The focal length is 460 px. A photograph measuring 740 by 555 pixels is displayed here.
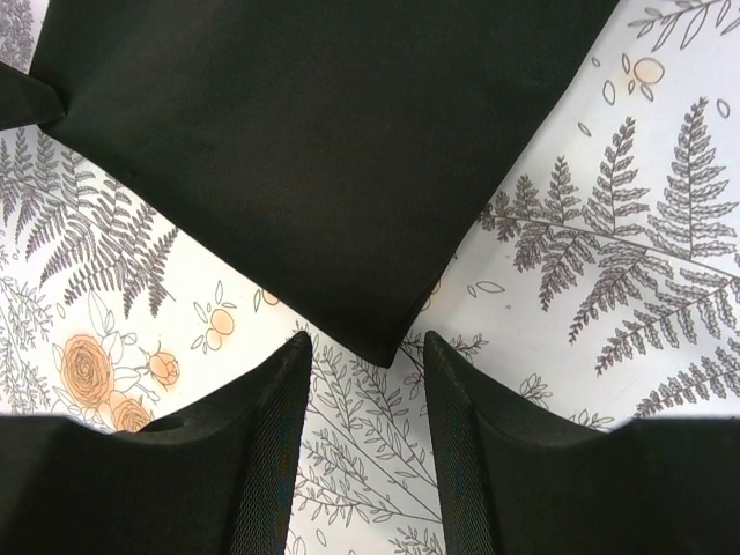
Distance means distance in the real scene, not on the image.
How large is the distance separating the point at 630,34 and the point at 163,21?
0.561 feet

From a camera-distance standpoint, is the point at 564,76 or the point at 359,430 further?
the point at 359,430

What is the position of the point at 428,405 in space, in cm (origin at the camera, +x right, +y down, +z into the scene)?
(1.7, 3.6, 13.2)

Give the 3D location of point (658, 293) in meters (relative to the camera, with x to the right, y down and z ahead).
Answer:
(0.085, 0.003, 0.133)

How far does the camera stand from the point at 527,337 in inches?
5.88

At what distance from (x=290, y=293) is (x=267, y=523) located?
0.334 feet

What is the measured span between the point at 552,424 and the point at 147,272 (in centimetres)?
19.6

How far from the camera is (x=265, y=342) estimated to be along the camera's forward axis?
0.191 meters

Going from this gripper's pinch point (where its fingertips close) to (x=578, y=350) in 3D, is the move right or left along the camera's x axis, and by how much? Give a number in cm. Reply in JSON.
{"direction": "right", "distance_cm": 6.7}

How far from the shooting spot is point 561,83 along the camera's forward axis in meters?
0.137

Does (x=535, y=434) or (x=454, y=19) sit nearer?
(x=535, y=434)

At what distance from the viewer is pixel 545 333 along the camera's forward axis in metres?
0.147

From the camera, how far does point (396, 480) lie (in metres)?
0.173

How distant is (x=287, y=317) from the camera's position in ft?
0.608

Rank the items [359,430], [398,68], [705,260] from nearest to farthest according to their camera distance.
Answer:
[705,260]
[398,68]
[359,430]

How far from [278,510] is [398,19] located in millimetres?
148

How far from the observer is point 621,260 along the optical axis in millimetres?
136

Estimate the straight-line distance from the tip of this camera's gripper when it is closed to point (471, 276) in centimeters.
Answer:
4.2

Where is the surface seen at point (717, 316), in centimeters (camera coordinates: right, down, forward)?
(9.9, 1.0, 12.8)

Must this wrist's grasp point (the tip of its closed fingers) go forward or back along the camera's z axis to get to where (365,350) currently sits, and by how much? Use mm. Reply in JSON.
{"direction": "forward", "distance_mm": 21}

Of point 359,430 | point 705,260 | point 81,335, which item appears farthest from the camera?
point 81,335

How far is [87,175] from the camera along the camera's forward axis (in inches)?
8.84

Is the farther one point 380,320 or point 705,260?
point 380,320

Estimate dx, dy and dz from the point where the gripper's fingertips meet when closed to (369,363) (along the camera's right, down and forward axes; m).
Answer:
(0.001, 0.012, 0.023)

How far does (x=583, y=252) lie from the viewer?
0.140m

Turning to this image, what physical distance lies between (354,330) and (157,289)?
0.104 m

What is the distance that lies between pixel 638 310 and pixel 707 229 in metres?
0.029
